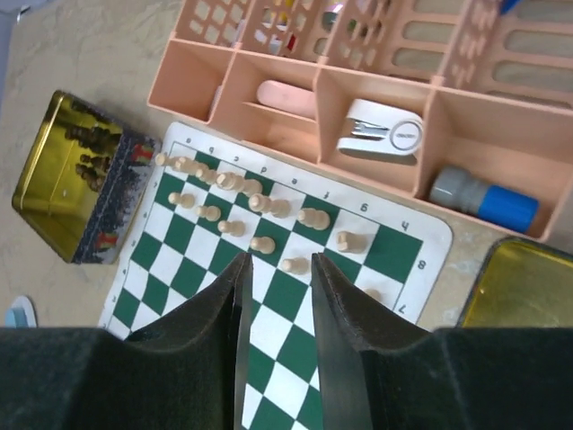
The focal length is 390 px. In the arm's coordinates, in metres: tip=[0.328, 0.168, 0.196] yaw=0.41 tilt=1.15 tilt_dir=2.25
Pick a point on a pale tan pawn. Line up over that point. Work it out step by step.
Pale tan pawn: pixel (184, 200)
Spot straight below the gripper: (406, 275)
Gap right in the picture ≈ -0.224 m
Gap up in the picture ≈ 0.084 m
Picture right, in the arm's axes = (cos(yaw), sin(yaw)) = (cos(0.41), sin(0.41)) = (0.917, 0.399)
Picture up, in the arm's axes = (-sin(yaw), cos(yaw)) = (-0.399, 0.917)
Move = gap right * picture right + gap up * picture up = -0.224 * (0.917, 0.399) + 0.084 * (-0.399, 0.917) = (-0.239, -0.012) m
Goal = tip + move = (0.328, 0.168) + (-0.239, -0.012) = (0.089, 0.156) m
Length of the move = sqrt((-0.239)^2 + (-0.012)^2) = 0.239 m
Lined up before moving (within 0.02 m)? 0.239 >= 0.02, so no
